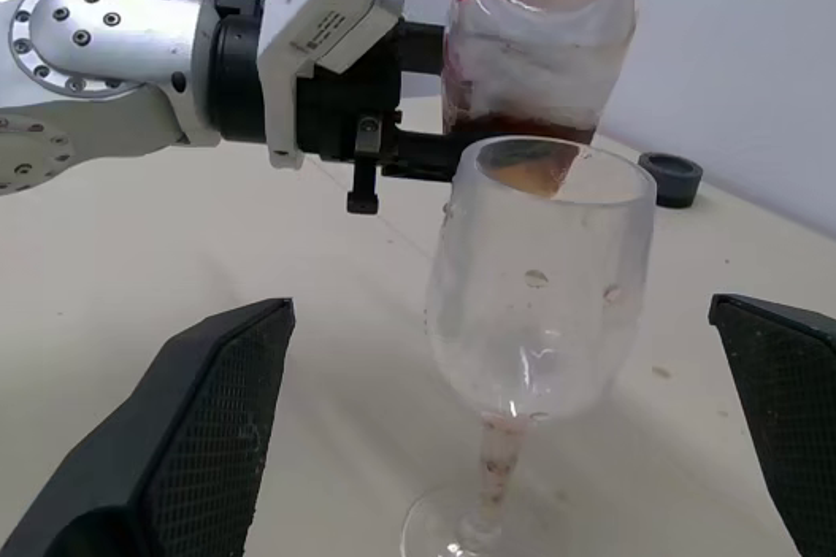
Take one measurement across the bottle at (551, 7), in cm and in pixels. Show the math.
Actual size: about 6.0 cm
Opposite edges: (452, 4), (634, 11)
Apparent size = sqrt((634 - 452)^2 + (11 - 4)^2) = 182 px
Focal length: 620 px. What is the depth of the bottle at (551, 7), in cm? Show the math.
Distance from the camera = focal length * actual size / apparent size = 620 * 6.0 / 182 = 20.4 cm
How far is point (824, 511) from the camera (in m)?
0.074
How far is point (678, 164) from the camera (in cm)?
66.3
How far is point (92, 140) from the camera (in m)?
0.238
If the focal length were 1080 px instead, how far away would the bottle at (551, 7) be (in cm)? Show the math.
Distance from the camera = focal length * actual size / apparent size = 1080 * 6.0 / 182 = 35.6 cm
